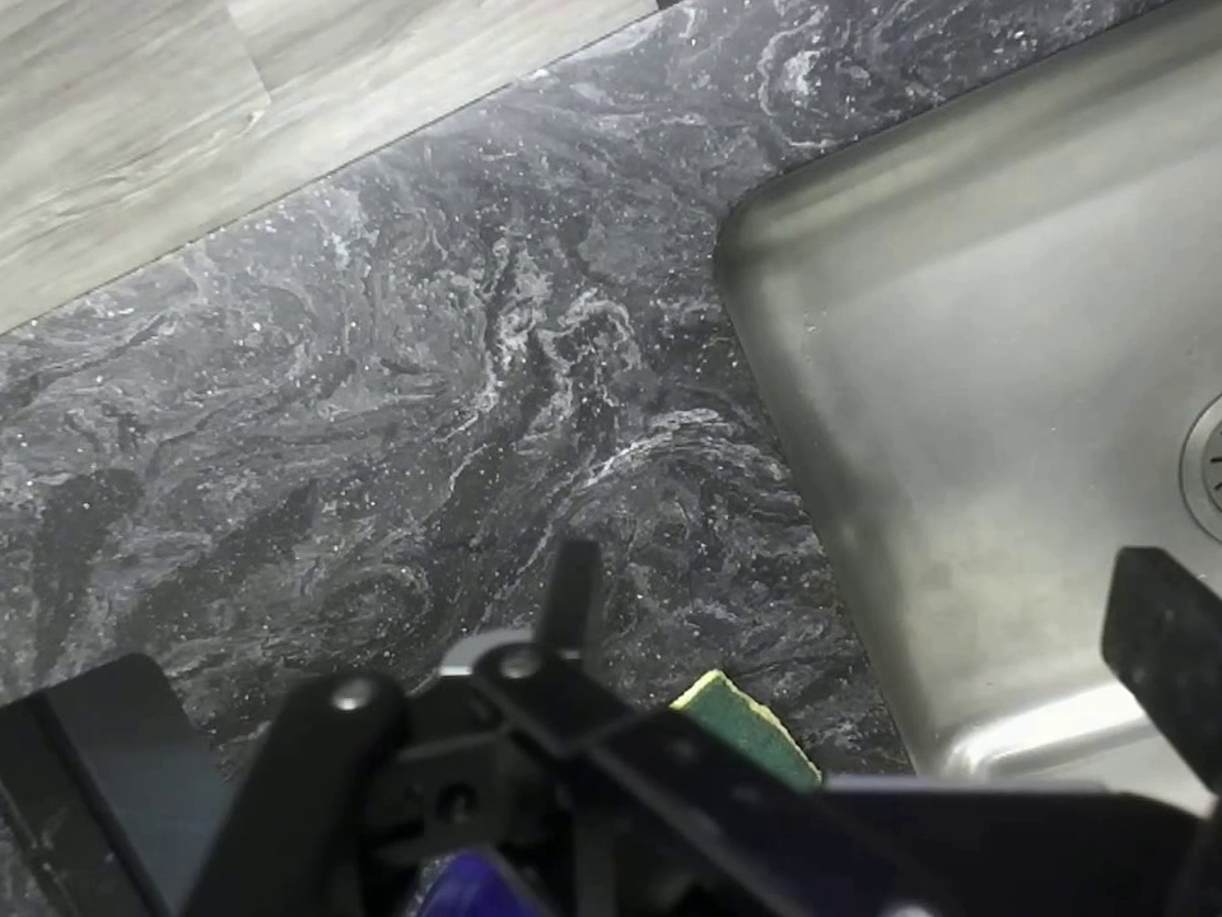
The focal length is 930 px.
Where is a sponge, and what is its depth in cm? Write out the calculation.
Position in the image: (714, 702)
Edges: (693, 686), (820, 773)
Apparent size = sqrt((820 - 693)^2 + (773 - 686)^2) = 154 px
Physical size ≈ 8.0 cm
Distance from the camera = focal length * physical size / apparent size = 930 * 8.0 / 154 = 48.3 cm
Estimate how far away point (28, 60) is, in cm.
129.9
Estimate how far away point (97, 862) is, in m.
0.57
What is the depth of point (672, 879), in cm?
9.5
